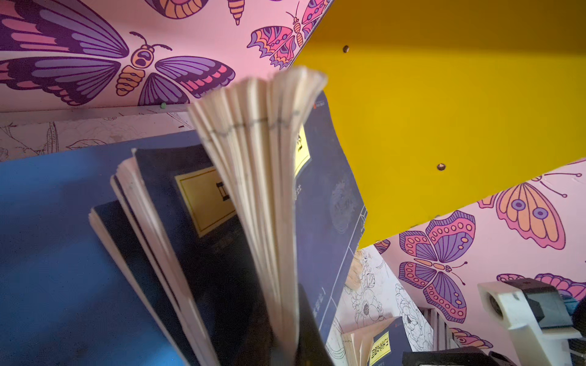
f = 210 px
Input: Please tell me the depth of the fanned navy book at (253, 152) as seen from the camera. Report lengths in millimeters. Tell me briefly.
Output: Roughly 69 millimetres from the viewpoint.
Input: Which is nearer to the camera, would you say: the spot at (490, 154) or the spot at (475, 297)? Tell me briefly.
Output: The spot at (490, 154), by the look of it.
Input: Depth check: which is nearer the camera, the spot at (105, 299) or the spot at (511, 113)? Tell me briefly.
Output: Looks like the spot at (105, 299).
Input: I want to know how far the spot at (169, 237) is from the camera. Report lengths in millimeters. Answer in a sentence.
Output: The spot at (169, 237) sits about 74 millimetres away.
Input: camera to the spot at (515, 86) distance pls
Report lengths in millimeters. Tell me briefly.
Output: About 133 millimetres.
